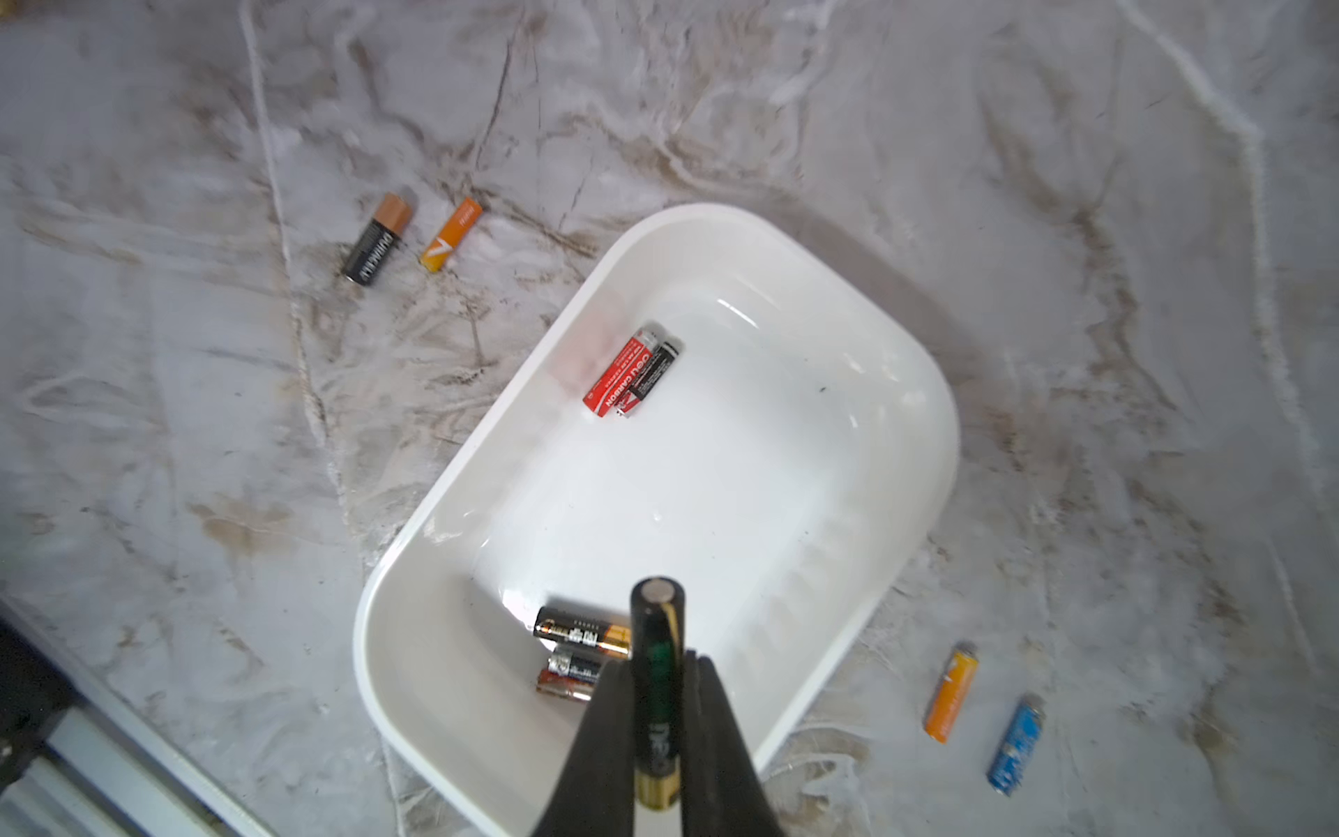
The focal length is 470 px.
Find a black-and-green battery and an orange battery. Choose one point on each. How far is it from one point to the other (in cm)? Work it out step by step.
Black-and-green battery: pixel (657, 594), depth: about 8.5 cm
Orange battery: pixel (467, 213), depth: about 25.4 cm
Offset in the image plane: about 16.8 cm
Depth offset = 25.4 - 8.5 = 16.9 cm
Distance = sqrt(offset in the image plane^2 + depth offset^2) = sqrt(16.8^2 + 16.9^2) = 23.8 cm
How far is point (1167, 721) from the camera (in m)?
0.240
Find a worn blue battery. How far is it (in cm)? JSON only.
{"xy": [1025, 727], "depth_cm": 23.4}
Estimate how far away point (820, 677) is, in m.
0.182
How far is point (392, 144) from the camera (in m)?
0.264
